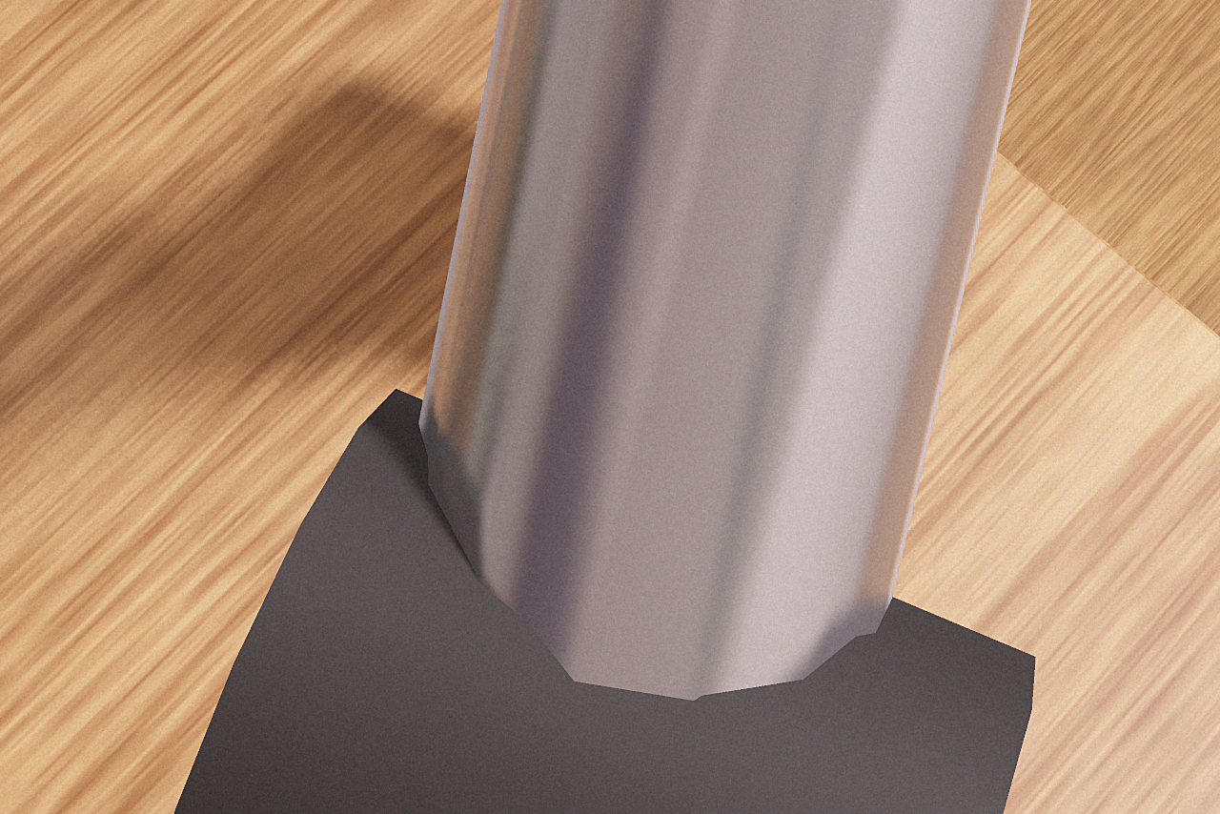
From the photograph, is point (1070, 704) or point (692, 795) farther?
point (1070, 704)

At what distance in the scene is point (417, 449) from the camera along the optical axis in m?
0.326

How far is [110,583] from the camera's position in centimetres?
80.6

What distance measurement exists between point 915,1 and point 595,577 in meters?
0.073

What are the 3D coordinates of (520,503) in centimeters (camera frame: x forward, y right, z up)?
(31.0, -1.0, -1.1)

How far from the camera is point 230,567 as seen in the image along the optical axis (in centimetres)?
81.1

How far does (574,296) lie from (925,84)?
1.80 inches

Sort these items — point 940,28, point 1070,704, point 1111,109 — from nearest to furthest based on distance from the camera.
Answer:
point 940,28 → point 1070,704 → point 1111,109

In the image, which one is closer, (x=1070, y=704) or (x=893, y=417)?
(x=893, y=417)

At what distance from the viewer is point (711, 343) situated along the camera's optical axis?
11.87 inches

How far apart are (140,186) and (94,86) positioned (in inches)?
1.49

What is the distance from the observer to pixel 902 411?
0.316 metres

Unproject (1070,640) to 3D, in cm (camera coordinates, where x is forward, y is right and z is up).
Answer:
(82.4, 14.0, -7.1)

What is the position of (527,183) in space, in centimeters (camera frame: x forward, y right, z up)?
(30.9, -0.9, 2.5)

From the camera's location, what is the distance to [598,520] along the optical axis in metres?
0.306

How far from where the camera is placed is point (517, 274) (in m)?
0.310

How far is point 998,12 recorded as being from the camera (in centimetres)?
30.7

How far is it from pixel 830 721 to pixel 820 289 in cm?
5.0

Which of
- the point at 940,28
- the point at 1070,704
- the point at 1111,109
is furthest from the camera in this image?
the point at 1111,109

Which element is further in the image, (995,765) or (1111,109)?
(1111,109)

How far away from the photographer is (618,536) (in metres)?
0.306

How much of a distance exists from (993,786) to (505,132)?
0.094 m

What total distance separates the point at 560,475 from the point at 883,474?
0.126 ft
